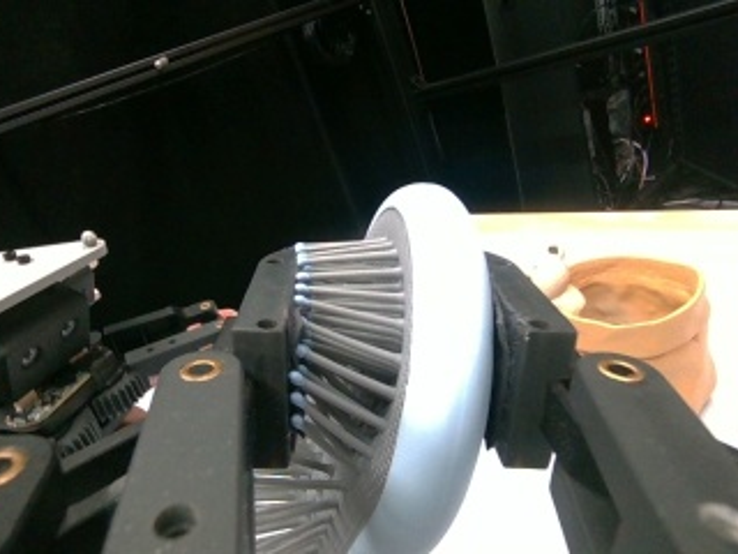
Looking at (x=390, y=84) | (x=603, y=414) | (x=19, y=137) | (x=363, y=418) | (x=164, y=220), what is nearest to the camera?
(x=603, y=414)

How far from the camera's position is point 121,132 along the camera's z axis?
1097 millimetres

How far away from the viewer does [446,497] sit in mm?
79

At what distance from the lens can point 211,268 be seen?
4.174ft

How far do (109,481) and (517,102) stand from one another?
1536mm

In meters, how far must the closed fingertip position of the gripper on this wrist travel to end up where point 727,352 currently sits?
0.279

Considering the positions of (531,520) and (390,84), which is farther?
(390,84)

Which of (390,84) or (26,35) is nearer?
(26,35)

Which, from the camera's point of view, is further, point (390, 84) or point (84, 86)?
point (390, 84)

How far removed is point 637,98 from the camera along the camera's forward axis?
1.827 m

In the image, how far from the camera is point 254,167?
132.9cm

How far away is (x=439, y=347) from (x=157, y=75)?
1226mm

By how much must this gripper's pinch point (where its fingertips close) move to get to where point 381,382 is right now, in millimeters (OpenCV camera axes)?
(-1, 13, -21)

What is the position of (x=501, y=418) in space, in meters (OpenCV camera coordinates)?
(0.022, 0.024, 0.085)

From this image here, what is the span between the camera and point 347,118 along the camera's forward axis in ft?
4.965

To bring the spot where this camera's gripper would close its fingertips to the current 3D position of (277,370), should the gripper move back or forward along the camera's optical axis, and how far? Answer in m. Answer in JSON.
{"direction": "back", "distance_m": 0.034}

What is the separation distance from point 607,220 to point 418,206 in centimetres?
49.0

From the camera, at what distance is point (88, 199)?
1.067 m

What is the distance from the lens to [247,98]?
1298mm

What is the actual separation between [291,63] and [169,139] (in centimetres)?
42.4

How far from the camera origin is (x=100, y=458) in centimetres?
6.3

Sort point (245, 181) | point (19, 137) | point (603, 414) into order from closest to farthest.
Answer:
point (603, 414)
point (19, 137)
point (245, 181)

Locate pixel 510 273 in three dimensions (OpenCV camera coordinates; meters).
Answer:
(0.027, -0.001, 0.098)

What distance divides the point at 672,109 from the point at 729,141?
270 millimetres

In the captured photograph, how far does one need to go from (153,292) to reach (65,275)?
3.543 feet

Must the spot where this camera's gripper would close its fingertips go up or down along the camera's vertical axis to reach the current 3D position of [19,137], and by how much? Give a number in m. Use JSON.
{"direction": "up", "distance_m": 0.290}

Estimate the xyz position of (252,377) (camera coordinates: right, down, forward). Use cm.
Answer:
(-1.8, 1.6, 7.8)
